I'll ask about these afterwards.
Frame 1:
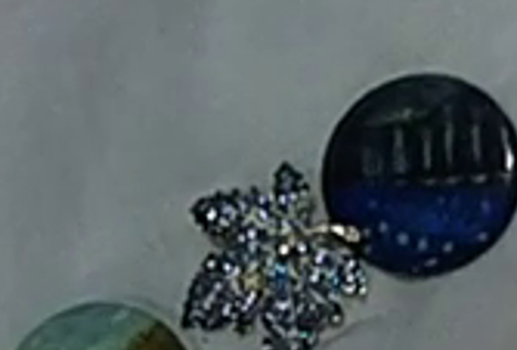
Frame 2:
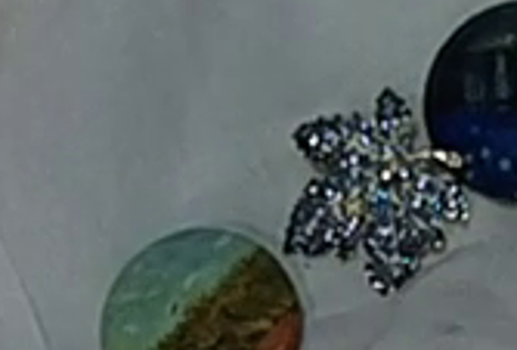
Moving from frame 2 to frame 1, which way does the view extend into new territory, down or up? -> Up
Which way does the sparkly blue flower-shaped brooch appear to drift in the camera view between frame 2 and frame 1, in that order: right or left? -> Left
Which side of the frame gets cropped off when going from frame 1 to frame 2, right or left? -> Right
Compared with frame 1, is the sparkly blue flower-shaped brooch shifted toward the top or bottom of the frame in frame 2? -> Top
